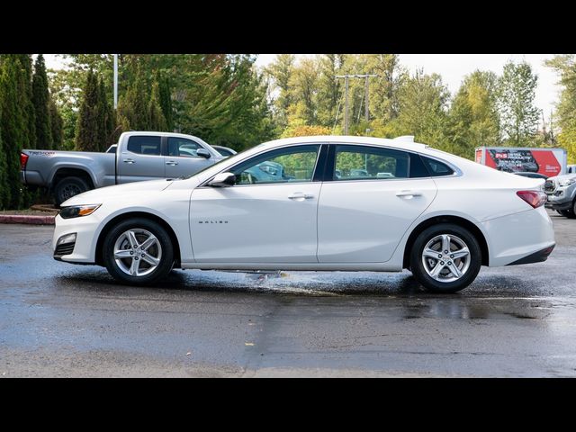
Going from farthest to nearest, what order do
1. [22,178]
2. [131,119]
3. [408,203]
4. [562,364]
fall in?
[131,119] > [22,178] > [408,203] > [562,364]

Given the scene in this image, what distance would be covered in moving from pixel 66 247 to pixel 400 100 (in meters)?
71.3

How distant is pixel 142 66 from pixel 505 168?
69.9 feet

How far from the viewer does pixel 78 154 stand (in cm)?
1805

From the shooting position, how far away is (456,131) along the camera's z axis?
68.8m

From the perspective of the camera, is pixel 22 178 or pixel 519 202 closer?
pixel 519 202

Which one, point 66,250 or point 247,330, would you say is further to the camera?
point 66,250

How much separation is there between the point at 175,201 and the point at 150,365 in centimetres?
317

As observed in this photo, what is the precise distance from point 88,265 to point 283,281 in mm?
2544

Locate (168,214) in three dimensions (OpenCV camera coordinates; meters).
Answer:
(-1.22, -0.01, 8.33)

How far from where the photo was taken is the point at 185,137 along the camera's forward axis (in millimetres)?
18922

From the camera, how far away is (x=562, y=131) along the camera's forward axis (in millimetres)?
70125

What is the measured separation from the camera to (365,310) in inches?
294

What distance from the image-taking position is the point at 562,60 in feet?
217

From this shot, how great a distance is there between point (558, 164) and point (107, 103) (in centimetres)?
3033

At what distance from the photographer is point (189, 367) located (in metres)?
5.40

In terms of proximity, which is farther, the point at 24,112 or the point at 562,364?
the point at 24,112

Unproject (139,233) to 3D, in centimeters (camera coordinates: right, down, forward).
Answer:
(-154, 18, 844)

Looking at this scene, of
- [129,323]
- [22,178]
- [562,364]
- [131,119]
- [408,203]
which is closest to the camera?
[562,364]

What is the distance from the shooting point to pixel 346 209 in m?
8.23

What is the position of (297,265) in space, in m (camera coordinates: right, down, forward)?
(0.10, 0.50, 8.27)

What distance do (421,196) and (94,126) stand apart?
632 inches

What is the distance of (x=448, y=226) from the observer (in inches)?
327
